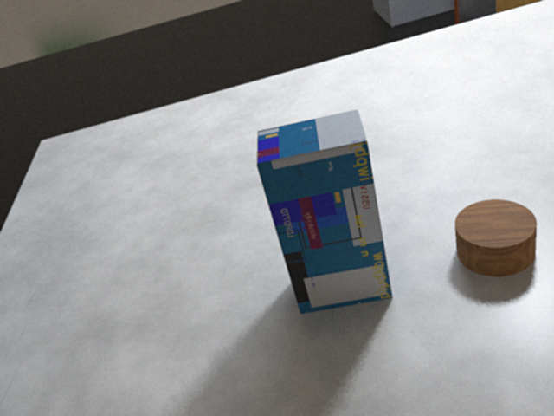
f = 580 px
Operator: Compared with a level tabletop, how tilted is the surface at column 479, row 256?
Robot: About 90°
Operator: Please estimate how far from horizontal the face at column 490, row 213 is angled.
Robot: About 0°
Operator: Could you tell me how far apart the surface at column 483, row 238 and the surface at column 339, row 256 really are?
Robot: About 0.105 m
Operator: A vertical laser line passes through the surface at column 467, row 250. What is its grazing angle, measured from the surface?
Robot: About 0°
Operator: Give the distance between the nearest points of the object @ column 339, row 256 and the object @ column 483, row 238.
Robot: About 0.055 m
